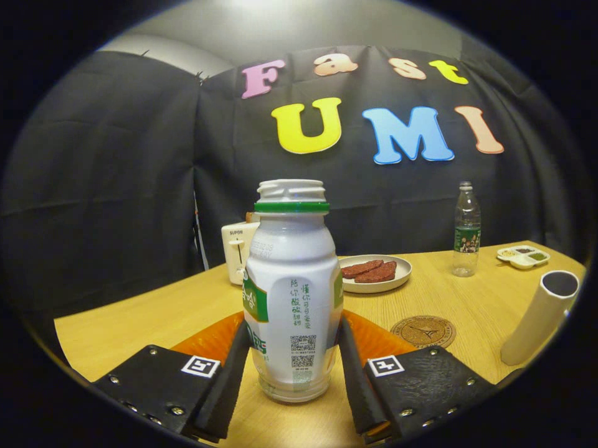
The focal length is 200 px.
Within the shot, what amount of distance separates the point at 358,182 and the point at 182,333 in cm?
73.0

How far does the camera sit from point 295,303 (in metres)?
0.09

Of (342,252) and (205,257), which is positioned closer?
(342,252)

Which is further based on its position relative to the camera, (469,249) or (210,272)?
(210,272)

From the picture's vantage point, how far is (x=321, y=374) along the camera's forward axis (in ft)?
0.32

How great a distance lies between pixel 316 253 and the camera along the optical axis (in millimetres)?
95

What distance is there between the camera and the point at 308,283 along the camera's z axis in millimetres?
90

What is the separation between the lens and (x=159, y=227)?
759mm

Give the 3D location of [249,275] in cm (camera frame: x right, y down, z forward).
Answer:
(-2.5, 3.0, 9.7)

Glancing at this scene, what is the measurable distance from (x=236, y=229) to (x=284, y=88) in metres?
0.86

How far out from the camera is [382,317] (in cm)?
23.3

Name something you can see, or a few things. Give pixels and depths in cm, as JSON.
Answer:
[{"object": "bottle", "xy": [292, 292], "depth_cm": 8.9}, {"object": "orange mat", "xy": [217, 339], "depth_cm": 8.8}]

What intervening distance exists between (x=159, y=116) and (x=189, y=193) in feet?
1.66

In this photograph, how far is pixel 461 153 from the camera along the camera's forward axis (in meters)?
0.58

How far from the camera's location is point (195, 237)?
3.135ft

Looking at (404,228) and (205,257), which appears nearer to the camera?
(404,228)

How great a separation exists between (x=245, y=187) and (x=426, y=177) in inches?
29.12

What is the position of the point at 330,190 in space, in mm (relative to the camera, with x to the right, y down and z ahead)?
(118, -146, 751)
